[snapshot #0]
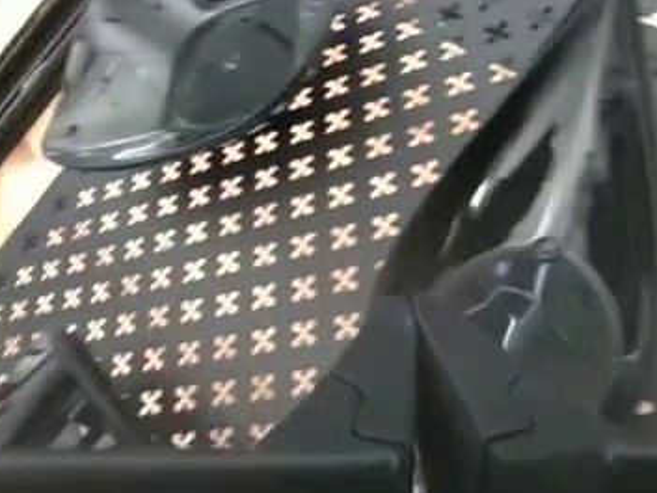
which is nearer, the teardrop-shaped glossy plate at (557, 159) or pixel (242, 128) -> The teardrop-shaped glossy plate at (557, 159).
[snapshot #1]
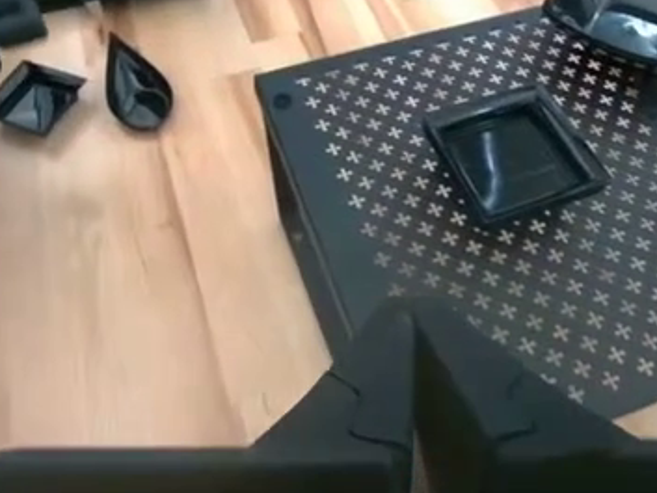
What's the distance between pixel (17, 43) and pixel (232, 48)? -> 192 mm.
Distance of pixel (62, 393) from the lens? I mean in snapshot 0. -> 154 mm.
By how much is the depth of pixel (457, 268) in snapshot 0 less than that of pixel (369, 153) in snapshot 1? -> 175 mm.
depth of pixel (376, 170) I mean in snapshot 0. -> 152 mm.
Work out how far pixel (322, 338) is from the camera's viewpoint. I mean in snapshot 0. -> 143 mm.
